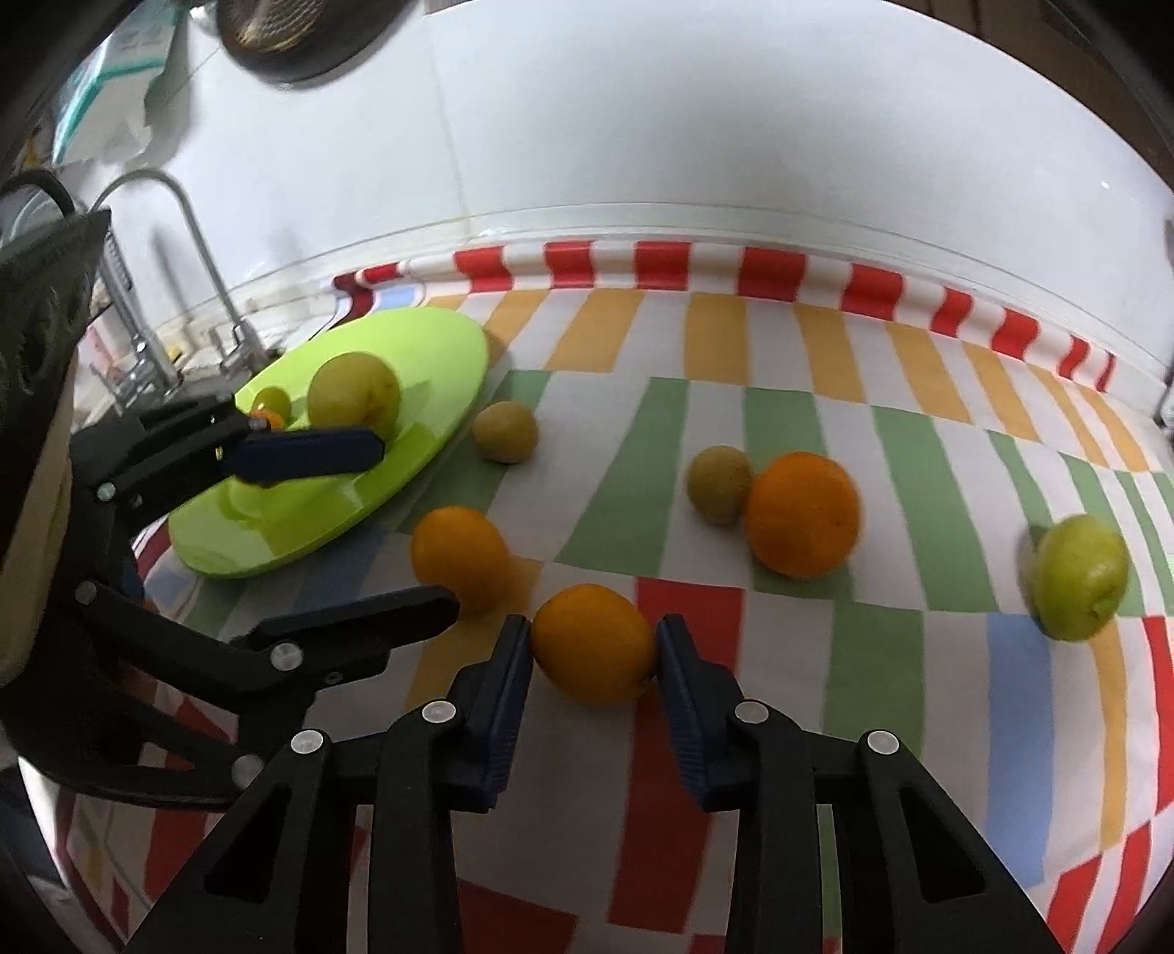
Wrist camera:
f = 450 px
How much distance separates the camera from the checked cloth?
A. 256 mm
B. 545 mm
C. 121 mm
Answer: C
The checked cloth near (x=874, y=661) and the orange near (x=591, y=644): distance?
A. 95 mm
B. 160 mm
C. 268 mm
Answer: A
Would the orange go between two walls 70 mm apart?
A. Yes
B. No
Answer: A
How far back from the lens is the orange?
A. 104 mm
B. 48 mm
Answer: A
